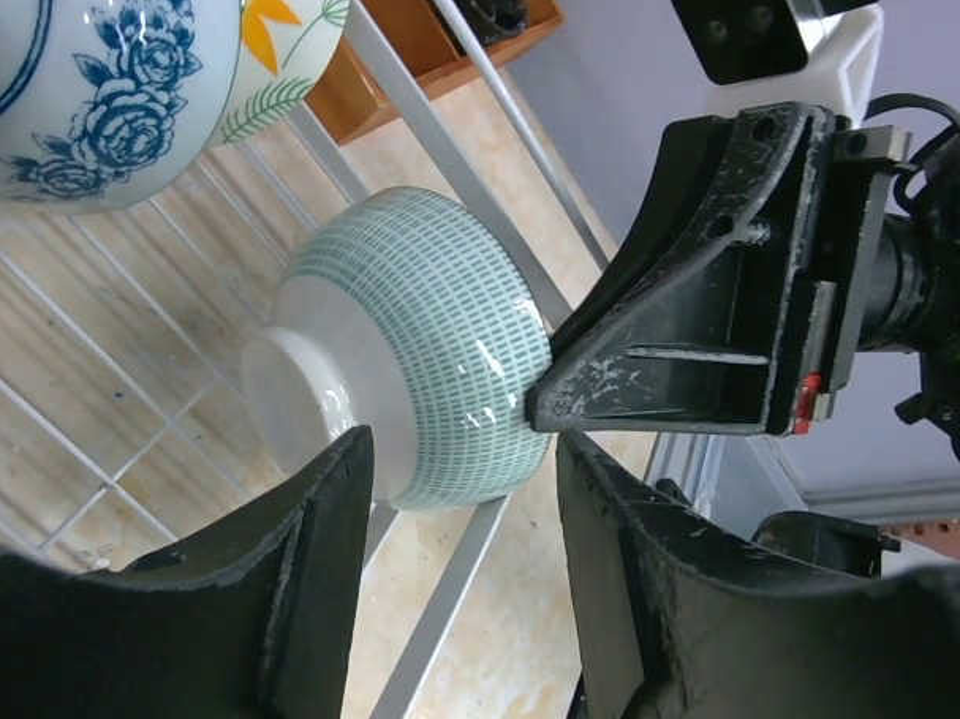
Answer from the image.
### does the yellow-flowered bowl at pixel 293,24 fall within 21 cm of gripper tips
yes

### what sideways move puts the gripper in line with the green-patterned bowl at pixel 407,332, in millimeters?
left: 16 mm

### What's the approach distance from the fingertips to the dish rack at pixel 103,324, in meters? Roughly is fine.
approximately 0.09 m

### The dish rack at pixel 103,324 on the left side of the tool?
yes

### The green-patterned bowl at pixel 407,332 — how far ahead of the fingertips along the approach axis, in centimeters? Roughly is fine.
approximately 3 cm

